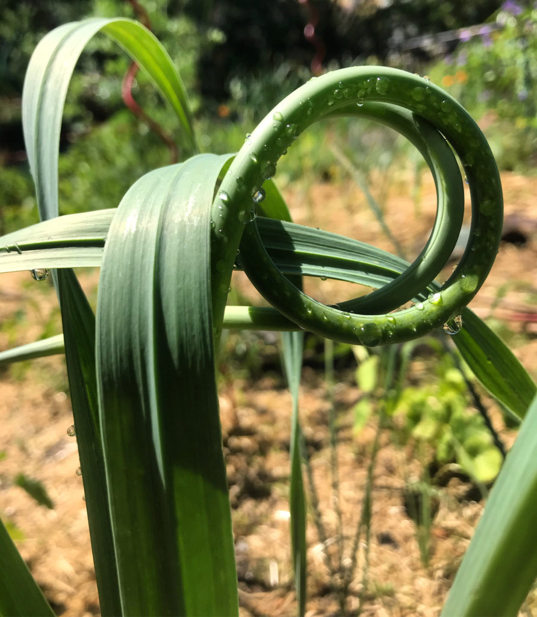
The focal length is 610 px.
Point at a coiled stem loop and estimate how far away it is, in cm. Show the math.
Position in the image: (430, 138)
Endpoints: (322, 76), (430, 328)
Apparent span = √((430 − 322)² + (328 − 76)²) = 274 px
Physical span ≈ 7.5 cm
Depth = focal length × physical span / apparent span = 610 × 7.5 / 274 = 16.7 cm
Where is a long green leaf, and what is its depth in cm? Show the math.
Position in the image: (57, 82)
Endpoints: (26, 147), (146, 30)
Apparent span = √((146 − 26)² + (147 − 30)²) = 168 px
Physical span ≈ 6.0 cm
Depth = focal length × physical span / apparent span = 610 × 6.0 / 168 = 21.8 cm
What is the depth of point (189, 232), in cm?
15.3
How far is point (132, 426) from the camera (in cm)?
15.1
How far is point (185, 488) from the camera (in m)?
0.151
